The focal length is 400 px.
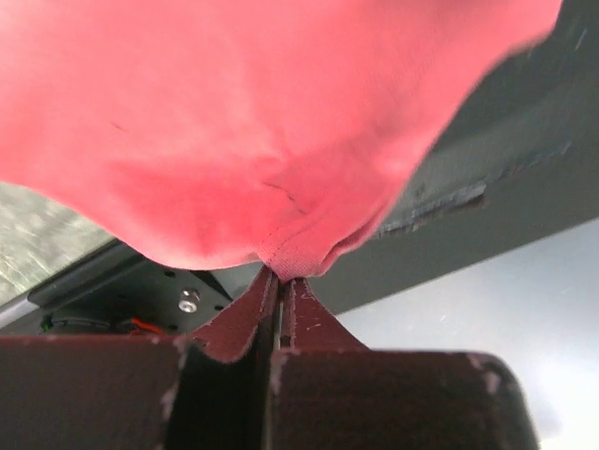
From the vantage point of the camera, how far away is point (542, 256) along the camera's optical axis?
0.707 ft

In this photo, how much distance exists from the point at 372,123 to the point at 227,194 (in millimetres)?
70

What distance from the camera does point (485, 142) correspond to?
165 millimetres

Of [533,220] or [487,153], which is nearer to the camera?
[487,153]

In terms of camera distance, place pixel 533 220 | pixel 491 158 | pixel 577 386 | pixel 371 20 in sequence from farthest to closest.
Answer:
pixel 577 386 > pixel 533 220 > pixel 491 158 > pixel 371 20

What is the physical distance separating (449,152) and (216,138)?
0.321 ft

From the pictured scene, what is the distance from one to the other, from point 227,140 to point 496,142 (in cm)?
11.2

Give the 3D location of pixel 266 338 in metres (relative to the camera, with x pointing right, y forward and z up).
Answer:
(-0.007, 0.080, -0.023)

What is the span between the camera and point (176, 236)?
184 mm

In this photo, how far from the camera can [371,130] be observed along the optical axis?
0.500ft

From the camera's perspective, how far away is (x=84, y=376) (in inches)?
1.26

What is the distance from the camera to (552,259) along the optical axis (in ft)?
0.715

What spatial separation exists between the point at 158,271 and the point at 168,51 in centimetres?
12.4

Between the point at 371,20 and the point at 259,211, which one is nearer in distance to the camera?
the point at 371,20

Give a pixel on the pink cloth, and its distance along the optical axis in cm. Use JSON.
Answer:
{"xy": [234, 111], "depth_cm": 15.3}

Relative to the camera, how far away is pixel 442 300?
244mm

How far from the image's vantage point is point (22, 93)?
0.150m

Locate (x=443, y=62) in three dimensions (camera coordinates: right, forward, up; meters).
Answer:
(0.049, 0.134, 0.055)
